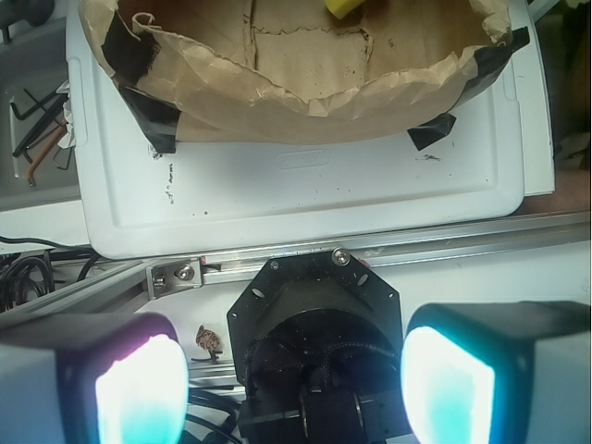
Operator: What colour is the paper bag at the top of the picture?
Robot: The paper bag is brown.
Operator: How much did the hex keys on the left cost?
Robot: I can't tell from the photo what the hex keys cost.
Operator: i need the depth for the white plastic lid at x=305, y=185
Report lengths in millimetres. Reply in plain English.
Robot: As far as I can tell, the white plastic lid at x=305, y=185 is 269 mm from the camera.
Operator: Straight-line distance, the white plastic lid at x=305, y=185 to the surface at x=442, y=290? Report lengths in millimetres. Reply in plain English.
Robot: The distance separating the white plastic lid at x=305, y=185 and the surface at x=442, y=290 is roughly 160 mm.
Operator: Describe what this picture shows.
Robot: An open paper bag with black tape on it sits on a white plastic surface, with metal rails, a black mount and two glowing gripper fingers below it and some tools in a grey tray to the left.
